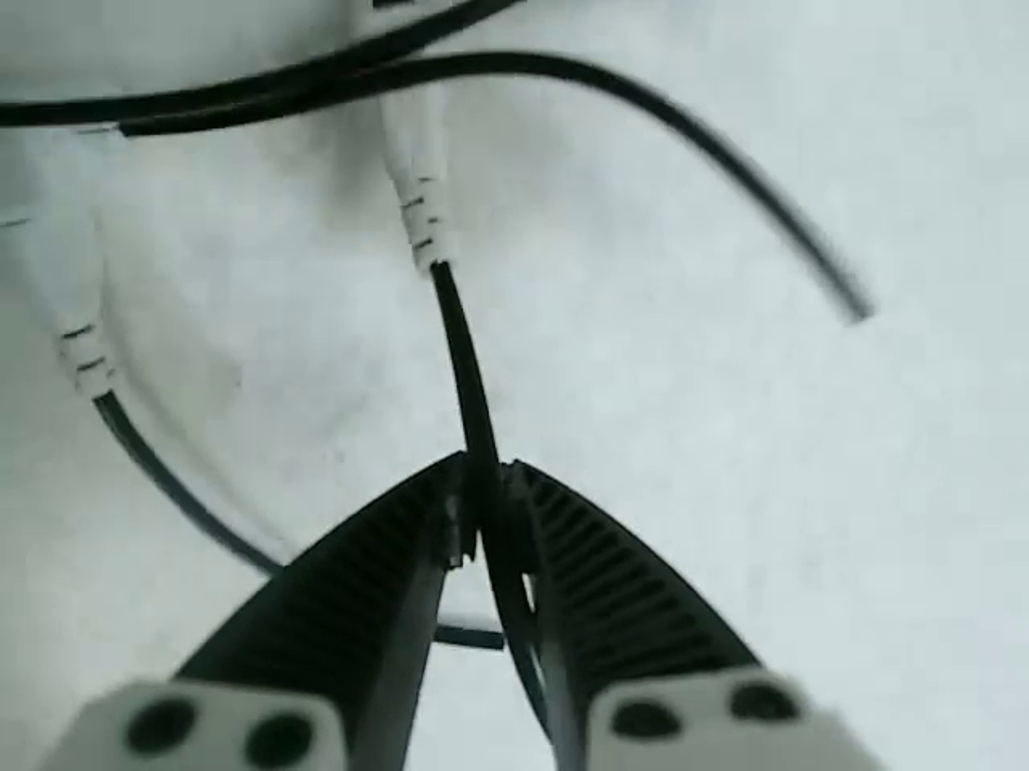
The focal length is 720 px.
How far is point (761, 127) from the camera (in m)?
0.142
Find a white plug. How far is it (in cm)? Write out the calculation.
Location: (52, 169)
Edge pixels: (56, 344), (57, 130)
Size in pixels = √((57 - 56)² + (344 - 130)²) = 214 px
Actual size ≈ 4.6 cm
Distance from the camera = focal length × actual size / size in pixels = 720 × 4.6 / 214 = 15.5 cm
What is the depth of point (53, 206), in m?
0.147
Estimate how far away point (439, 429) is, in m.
0.171
